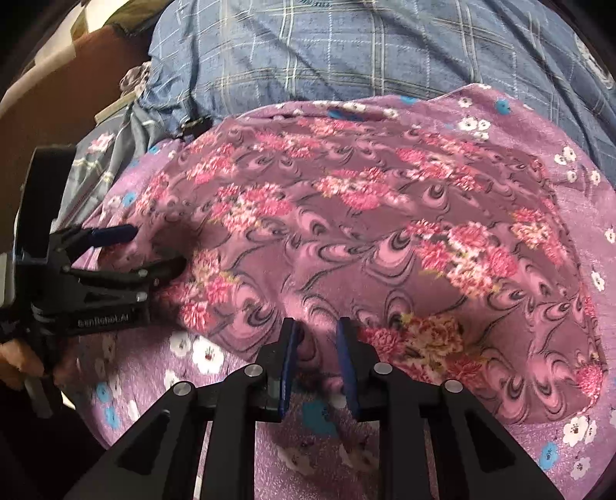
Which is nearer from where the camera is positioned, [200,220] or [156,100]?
[200,220]

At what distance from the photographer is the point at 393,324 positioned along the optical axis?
0.374ft

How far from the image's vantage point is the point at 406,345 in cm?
10.8

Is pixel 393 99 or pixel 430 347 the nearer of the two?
pixel 430 347

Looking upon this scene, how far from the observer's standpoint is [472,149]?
20.3 centimetres

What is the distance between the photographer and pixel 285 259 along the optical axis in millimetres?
143

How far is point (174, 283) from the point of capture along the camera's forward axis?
15.0 centimetres

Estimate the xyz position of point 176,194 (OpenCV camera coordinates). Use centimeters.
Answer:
(-13.5, -6.8, 20.3)

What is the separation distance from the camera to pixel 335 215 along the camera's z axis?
159mm

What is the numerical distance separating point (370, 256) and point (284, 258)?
0.052 m

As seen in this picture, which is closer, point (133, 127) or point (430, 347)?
point (430, 347)

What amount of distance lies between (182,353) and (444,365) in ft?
0.491

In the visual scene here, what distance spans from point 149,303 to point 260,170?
0.149 meters

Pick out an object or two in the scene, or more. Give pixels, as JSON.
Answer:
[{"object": "brown wooden panel", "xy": [77, 96]}]

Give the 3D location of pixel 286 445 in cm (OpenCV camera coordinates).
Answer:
(-1.2, 8.8, 8.9)

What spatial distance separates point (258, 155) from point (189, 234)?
11.0cm

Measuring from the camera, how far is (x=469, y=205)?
14.8cm

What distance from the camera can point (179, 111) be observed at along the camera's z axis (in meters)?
0.383
